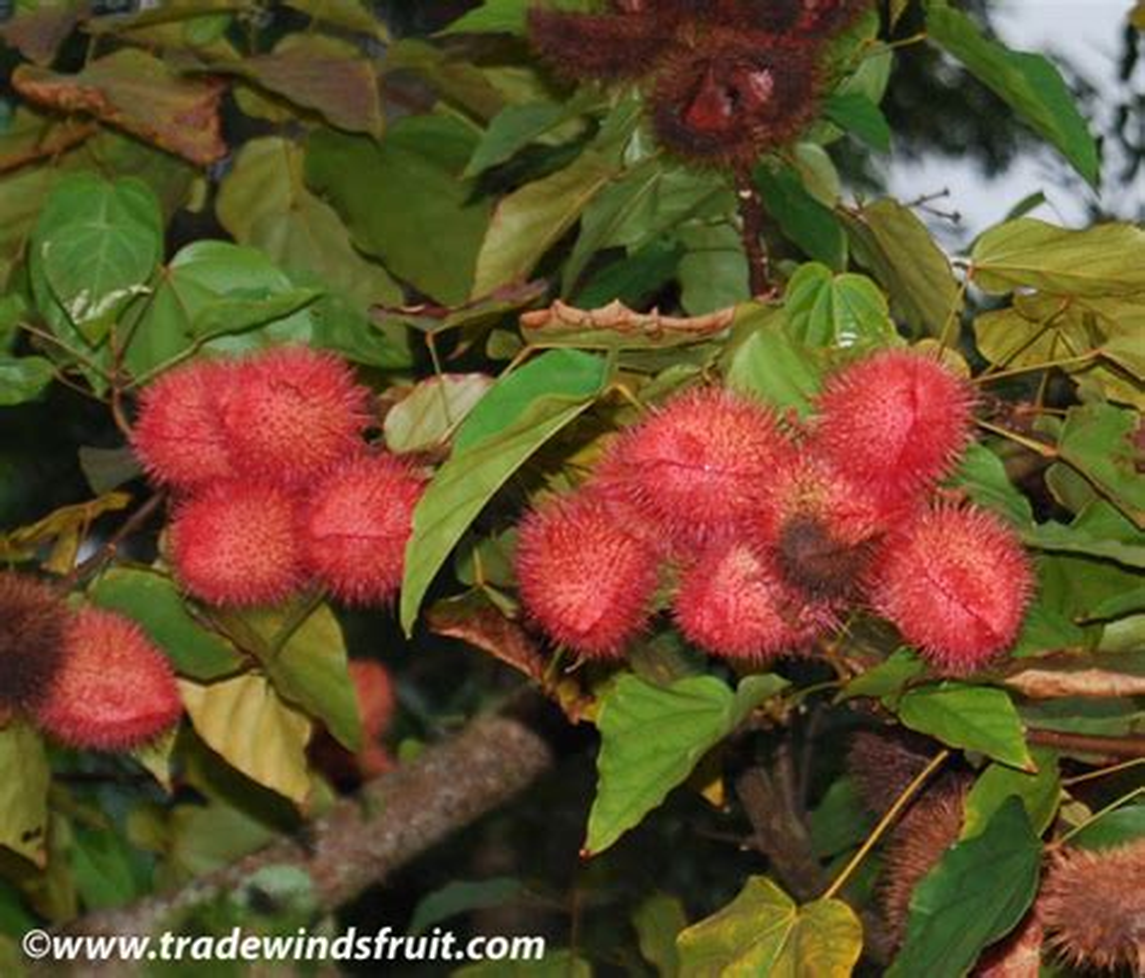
> Where along the depth axis is the yellow-green leaf at (252, 732), counting from the camera in millimetres?
1216mm, roughly.
> i need the depth for the spiny fruit husk at (701, 464)
[millimetres]
995mm or so.
> I'm wondering how far the leaf stem at (885, 822) is from the yellow-green leaf at (252, 732). [millimetres]
Somewhere around 222mm.
> For my depth test, please say which of the surface at (955, 138) and the cluster of red fruit pod at (783, 525) is the farther object.
The surface at (955, 138) is more distant.
> Depth estimate for the surface at (677, 479), please. [millimetres]
About 1001mm.
> depth of the green leaf at (493, 457)
[millimetres]
The depth is 992mm.
> Give me the range from the camera to the leaf stem at (885, 822). [millimetres]
Looks like 1078mm.
> What's the range from the camera to the surface at (351, 498) in millimetres?
Roughly 1065mm.
